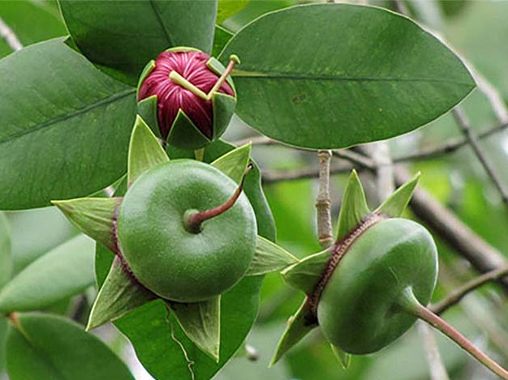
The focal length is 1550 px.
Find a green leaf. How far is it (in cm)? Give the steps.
Position in the image: (341, 74)
Edge pixels: (221, 60), (472, 79)
Size in the image = √((472 - 221)² + (79 - 60)²) = 252 px
Real size ≈ 8.5 cm
Depth = focal length × real size / size in the image = 1550 × 8.5 / 252 = 52.3 cm
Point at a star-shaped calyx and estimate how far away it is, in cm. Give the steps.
Position in the image: (121, 270)
Edge pixels: (135, 121), (216, 360)
Size in the image = √((216 - 135)² + (360 - 121)²) = 252 px
Real size ≈ 7.8 cm
Depth = focal length × real size / size in the image = 1550 × 7.8 / 252 = 48.0 cm
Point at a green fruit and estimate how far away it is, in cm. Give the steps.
Position in the image: (174, 239)
Edge pixels: (144, 172), (224, 291)
Size in the image = √((224 - 144)² + (291 - 172)²) = 143 px
Real size ≈ 4.2 cm
Depth = focal length × real size / size in the image = 1550 × 4.2 / 143 = 45.5 cm
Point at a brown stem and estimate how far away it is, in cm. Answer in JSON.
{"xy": [467, 344], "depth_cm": 48.4}
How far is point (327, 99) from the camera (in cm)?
52.5
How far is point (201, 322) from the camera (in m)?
0.481
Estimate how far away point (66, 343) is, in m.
0.624
